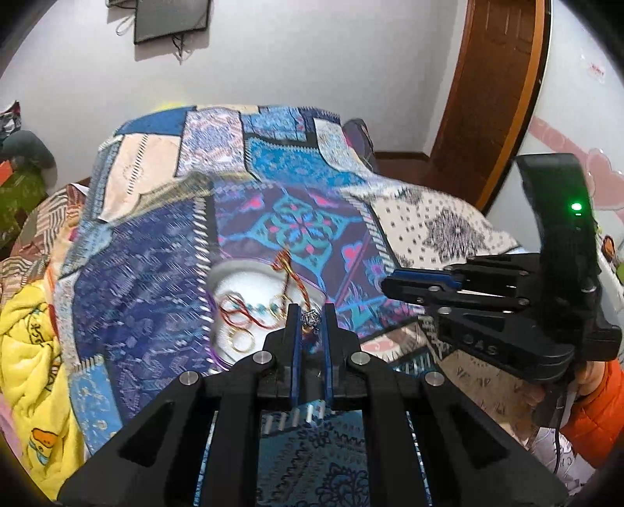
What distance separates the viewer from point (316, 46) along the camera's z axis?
3.458 ft

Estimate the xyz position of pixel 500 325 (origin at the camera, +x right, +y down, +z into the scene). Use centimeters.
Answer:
(9.7, 3.9, 9.2)

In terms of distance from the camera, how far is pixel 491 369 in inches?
6.76

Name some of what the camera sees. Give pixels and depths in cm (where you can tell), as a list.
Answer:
- white jewelry box (250, 285): 19.8 cm
- small silver ring (311, 319)
- quilt (148, 273): 19.8 cm

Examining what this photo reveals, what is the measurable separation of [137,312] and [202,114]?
65.0 cm

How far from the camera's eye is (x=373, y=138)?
1751 millimetres

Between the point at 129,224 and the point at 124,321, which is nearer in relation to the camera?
the point at 124,321

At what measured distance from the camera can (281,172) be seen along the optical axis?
1.756ft

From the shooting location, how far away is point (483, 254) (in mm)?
250

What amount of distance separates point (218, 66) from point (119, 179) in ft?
3.408

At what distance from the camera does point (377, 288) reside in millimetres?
254

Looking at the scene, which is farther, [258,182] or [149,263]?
[258,182]

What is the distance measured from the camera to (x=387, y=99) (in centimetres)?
150.7

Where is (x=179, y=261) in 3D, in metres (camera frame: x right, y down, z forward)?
(-0.137, 0.011, 0.218)

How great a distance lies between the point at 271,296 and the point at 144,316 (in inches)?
4.89

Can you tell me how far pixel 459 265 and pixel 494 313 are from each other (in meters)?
0.071

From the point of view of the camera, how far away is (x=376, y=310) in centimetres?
23.1

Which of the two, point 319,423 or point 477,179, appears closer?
point 319,423
